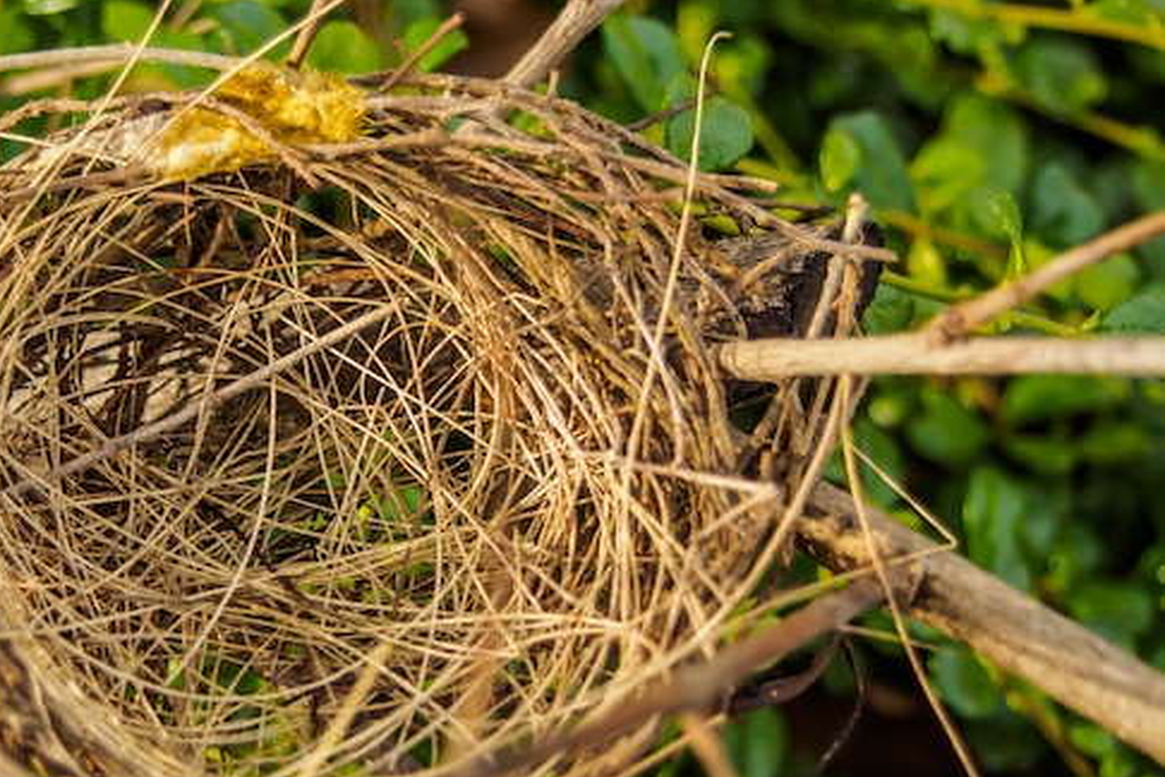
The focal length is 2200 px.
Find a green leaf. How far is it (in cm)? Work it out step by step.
Position in the image: (998, 523)
Edge pixels: (984, 464), (1015, 586)
Size in the image = sqrt((1015 - 984)^2 + (586 - 464)^2) = 126 px
Actual size ≈ 1.6 cm
Distance = focal length * actual size / size in the image = 2200 * 1.6 / 126 = 27.9 cm
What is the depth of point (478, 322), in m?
0.244
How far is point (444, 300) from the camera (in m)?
0.252
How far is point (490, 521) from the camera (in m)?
0.249
